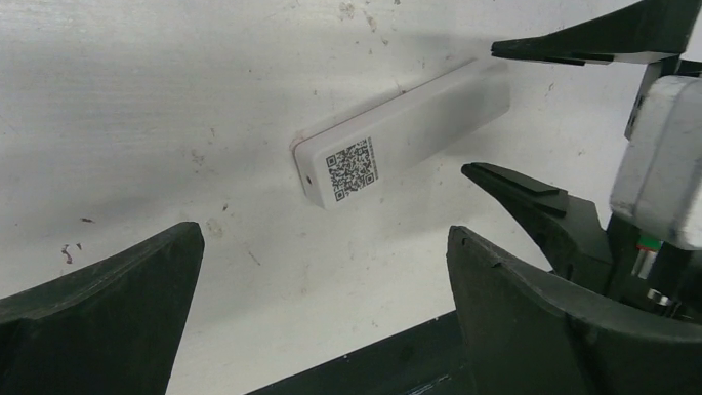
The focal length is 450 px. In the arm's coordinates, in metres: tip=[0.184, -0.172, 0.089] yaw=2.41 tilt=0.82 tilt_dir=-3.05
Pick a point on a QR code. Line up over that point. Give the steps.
QR code: at (352, 165)
Where the gripper would land: (229, 172)
Error right in the image ≈ 0.057 m
Error up in the image ≈ -0.001 m
Image right, in the arm's axes = (cos(yaw), sin(yaw)) = (cos(2.41), sin(2.41)) = (-0.744, 0.668)
Image up, in the arm's axes = (-sin(yaw), cos(yaw)) = (-0.668, -0.744)
Move = error right · image right + error up · image up = 0.057 · (-0.744, 0.668) + (-0.001) · (-0.668, -0.744) = (-0.042, 0.039) m
Target = tip + move = (0.184, -0.172) + (-0.042, 0.039) = (0.142, -0.133) m
Distance to move = √((-0.042)² + 0.039²) = 0.057 m
Lined up before moving (within 0.02 m)? 0.057 ≥ 0.02, so no
